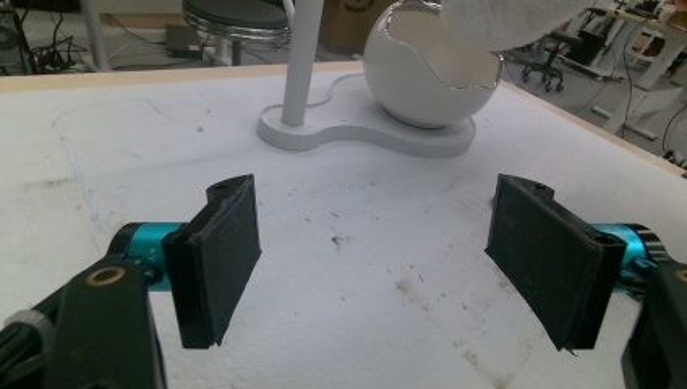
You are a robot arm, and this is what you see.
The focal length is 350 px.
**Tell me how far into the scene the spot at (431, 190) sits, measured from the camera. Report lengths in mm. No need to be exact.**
Somewhere near 301 millimetres.

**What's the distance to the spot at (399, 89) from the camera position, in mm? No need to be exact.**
About 323 millimetres from the camera.

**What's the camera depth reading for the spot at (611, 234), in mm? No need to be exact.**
About 72 millimetres from the camera.

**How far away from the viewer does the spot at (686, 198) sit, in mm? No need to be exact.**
About 407 millimetres.

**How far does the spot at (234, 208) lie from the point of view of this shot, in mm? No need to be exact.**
86 millimetres.

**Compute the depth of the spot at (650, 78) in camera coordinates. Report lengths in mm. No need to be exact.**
Looks like 2809 millimetres.

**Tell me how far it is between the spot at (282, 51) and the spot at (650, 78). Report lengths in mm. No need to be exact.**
roughly 2913 millimetres

